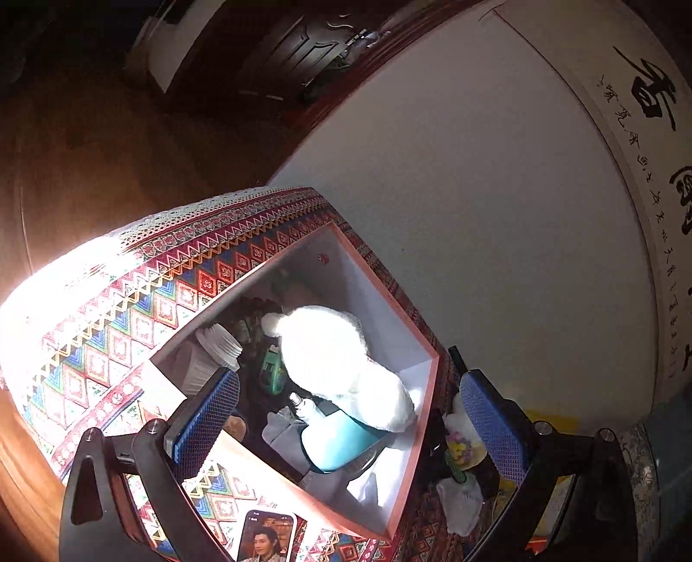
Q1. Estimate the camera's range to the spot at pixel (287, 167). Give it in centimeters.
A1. 80.5 cm.

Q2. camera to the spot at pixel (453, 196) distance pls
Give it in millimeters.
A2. 631 mm.

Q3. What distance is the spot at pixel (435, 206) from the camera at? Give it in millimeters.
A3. 664 mm.

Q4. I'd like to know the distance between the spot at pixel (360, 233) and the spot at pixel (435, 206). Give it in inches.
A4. 9.5 in.

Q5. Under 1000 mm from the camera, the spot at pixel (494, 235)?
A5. Yep.

